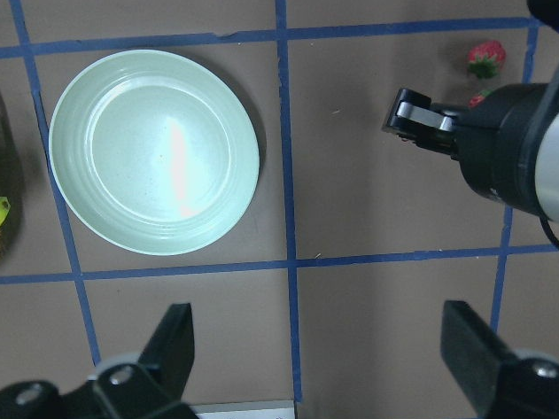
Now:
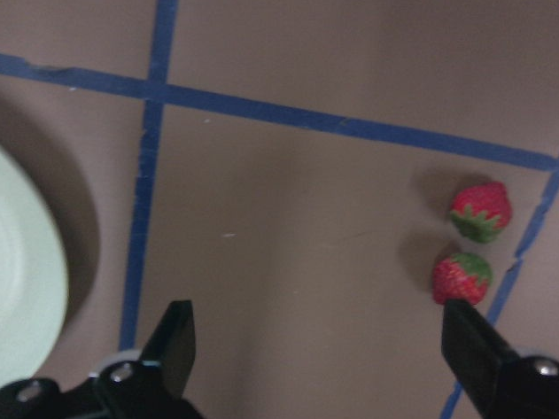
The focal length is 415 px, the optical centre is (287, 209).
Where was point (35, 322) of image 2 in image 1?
[238, 185]
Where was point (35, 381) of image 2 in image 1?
on the gripper
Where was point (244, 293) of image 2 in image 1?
[351, 150]
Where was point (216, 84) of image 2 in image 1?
[314, 22]
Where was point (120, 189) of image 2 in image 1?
[271, 96]
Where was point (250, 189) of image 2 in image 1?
[343, 80]
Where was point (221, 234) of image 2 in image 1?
[331, 113]
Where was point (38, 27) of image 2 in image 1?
[218, 14]
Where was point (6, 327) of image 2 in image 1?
[221, 193]
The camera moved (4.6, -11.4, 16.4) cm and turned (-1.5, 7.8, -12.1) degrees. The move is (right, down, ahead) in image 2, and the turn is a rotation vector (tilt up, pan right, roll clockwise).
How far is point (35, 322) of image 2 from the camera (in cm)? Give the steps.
In image 1: (238, 185)
Lens distortion: small
Corrected for the turn = (238, 185) rotated by (1.5, -7.8, 12.1) degrees = (187, 157)
Disparity in y = 157 − 322 = -165 px
Pixels from centre = 157 − 209 = -52 px
Depth = (focal length × move down − pixels from centre × move ahead) / disparity = (415 × (-11.4) − (-52) × 16.4) / (-165) = (-4731 − (-852.8)) / (-165) = -3878.2 / (-165) = 23.5 cm
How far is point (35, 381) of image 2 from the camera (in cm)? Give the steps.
In image 1: it moves with the camera, so can't triangulate
Depth by eye ≈ 9.7 cm
